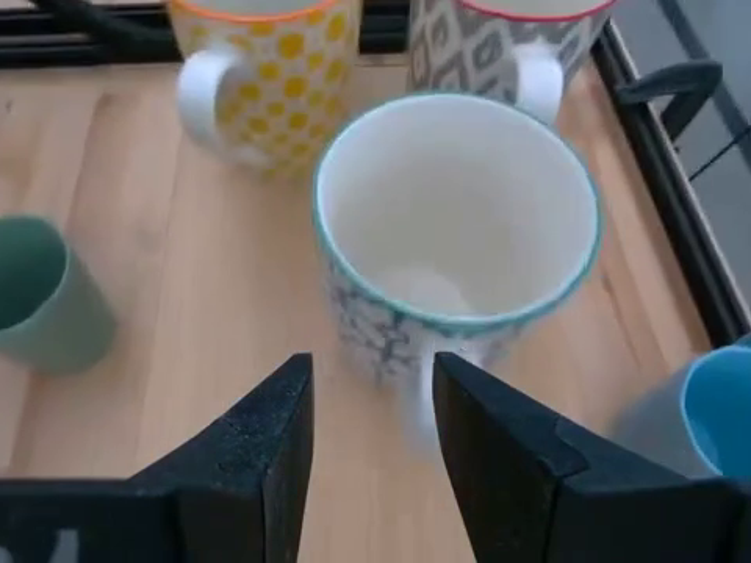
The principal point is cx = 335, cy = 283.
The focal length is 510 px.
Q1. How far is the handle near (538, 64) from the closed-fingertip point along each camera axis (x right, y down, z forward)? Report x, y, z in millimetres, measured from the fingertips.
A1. 68, -101, 84

